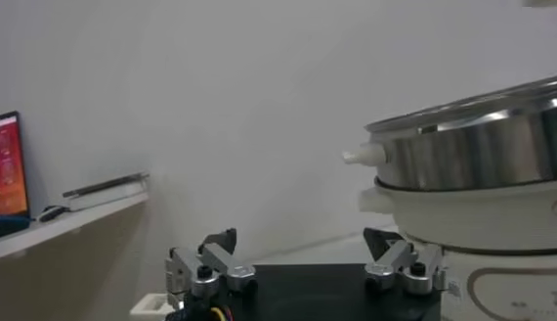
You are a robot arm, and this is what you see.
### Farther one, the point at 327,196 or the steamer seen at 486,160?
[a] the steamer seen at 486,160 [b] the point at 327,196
[b]

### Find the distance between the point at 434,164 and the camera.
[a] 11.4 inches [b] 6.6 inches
[a]

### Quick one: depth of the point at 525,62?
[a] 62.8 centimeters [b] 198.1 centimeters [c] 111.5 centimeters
[a]

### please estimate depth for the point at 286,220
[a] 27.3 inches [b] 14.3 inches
[a]

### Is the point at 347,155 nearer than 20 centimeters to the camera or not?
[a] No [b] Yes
[a]

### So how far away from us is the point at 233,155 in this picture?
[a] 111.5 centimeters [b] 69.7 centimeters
[b]

